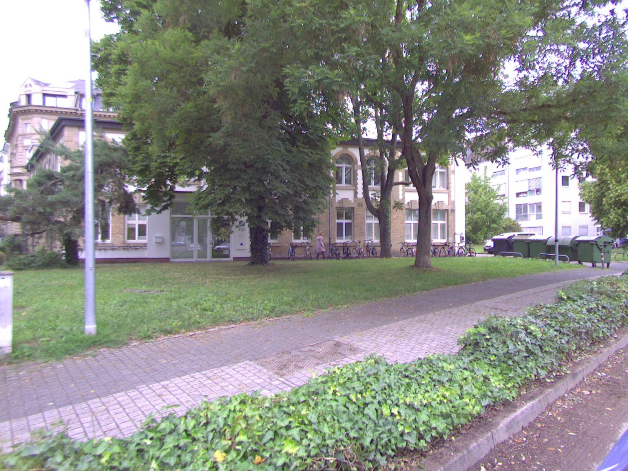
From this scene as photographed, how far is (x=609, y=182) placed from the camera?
3241 cm

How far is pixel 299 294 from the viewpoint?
8328 mm

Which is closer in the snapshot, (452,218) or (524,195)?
(452,218)

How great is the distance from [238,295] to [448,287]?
515 centimetres

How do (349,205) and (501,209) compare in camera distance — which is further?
(501,209)

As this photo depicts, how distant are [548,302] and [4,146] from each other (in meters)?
79.8

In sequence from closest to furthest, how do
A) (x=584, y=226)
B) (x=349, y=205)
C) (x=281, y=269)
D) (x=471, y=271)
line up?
(x=471, y=271) → (x=281, y=269) → (x=349, y=205) → (x=584, y=226)

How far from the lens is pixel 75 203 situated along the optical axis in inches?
621

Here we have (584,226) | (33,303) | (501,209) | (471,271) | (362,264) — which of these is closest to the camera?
(33,303)

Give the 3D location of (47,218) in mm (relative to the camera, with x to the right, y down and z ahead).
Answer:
(-11157, -682, 16882)

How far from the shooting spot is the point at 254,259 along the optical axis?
17173 millimetres

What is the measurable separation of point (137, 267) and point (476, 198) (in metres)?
35.3

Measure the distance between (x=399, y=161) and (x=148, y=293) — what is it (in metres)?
7.12

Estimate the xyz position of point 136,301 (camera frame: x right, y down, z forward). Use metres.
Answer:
(-3.38, 1.21, 7.62)

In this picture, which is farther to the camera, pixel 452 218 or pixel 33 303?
pixel 452 218

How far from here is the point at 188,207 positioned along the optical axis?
43.9 feet

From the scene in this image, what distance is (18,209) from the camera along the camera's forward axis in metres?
15.4

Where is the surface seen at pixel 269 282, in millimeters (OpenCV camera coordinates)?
(-1164, 1201, 10404)

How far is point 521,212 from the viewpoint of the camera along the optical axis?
169 feet

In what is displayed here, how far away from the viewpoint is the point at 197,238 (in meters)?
23.8

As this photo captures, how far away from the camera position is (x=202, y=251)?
23879 mm

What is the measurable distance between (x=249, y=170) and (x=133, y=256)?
44.0 feet

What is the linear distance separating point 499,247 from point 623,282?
1843 centimetres
